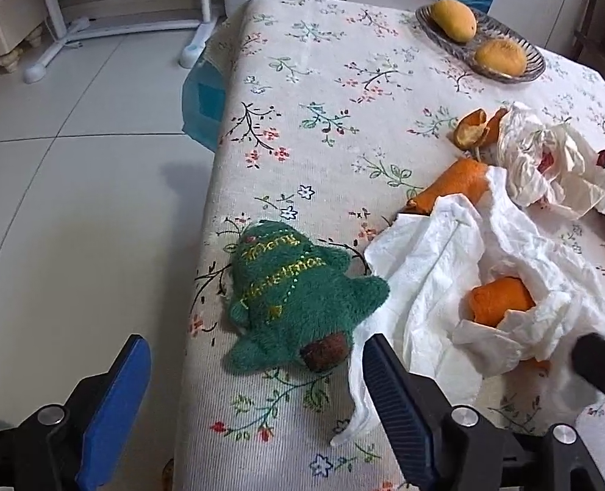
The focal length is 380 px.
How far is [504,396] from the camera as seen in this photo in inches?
6.00

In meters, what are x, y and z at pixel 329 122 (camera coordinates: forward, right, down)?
(0.237, 0.019, -0.080)

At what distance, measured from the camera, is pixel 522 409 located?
14.9 centimetres

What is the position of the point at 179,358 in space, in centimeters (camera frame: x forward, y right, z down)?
(56.5, -19.5, 18.4)

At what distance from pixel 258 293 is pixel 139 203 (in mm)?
657

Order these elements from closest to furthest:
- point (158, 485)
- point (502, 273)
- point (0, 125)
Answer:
point (502, 273)
point (158, 485)
point (0, 125)

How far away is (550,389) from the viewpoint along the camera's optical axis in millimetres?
153

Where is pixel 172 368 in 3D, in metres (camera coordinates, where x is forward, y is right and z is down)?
(0.555, -0.205, 0.199)

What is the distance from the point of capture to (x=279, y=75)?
0.845 feet

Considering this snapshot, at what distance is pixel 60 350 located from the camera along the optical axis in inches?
21.03

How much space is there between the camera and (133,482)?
448 mm

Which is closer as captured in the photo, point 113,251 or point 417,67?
point 417,67

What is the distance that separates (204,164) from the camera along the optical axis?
2.558ft

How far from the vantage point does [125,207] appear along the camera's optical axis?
704mm

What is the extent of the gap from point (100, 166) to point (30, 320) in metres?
0.387

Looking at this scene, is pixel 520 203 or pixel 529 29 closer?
pixel 520 203

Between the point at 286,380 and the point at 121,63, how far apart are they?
1188 mm

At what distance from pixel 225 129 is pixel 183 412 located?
0.551ft

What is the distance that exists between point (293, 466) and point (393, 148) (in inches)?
7.42

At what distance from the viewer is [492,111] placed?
0.273m

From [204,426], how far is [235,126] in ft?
0.569

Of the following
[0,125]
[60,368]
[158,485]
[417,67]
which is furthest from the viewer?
[0,125]

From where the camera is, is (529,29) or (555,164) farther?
(529,29)
